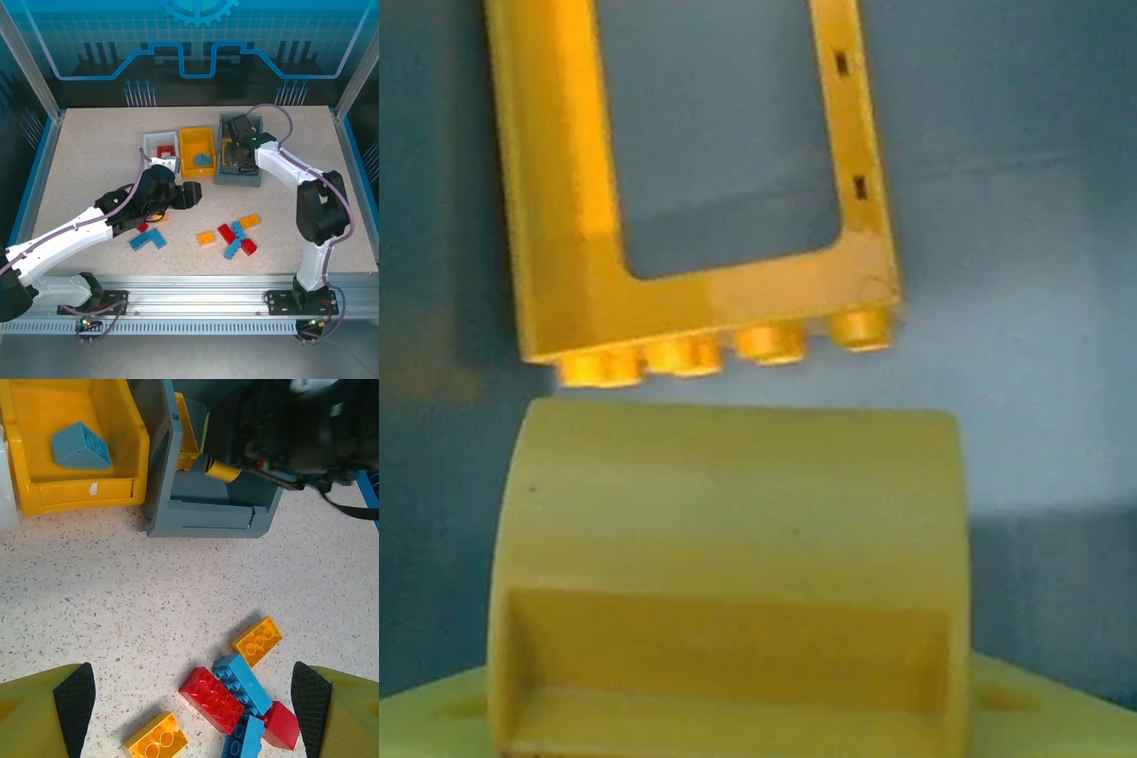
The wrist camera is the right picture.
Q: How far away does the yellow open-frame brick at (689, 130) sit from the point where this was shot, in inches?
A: 7.6 inches.
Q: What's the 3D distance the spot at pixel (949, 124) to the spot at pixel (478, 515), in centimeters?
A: 11.3 centimeters.
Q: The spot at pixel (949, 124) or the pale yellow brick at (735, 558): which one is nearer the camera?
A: The pale yellow brick at (735, 558).
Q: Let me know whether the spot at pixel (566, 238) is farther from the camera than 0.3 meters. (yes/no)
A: No.
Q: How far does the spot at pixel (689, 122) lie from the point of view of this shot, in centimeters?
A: 19.4 centimeters.
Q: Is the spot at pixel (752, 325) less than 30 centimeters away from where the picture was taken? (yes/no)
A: Yes.
